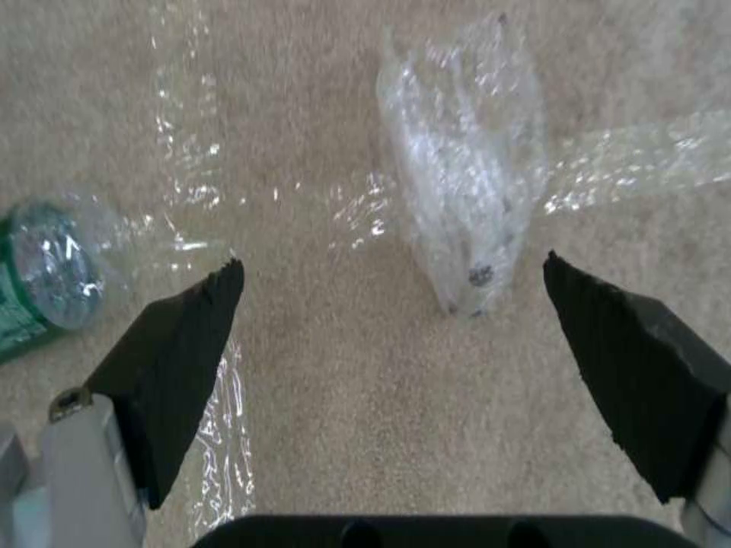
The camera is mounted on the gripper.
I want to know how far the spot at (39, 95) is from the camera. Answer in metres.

Close to 0.251m.

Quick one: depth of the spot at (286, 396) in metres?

It's about 0.237m away.

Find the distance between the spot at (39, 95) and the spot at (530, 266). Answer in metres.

Estimated: 0.345m.

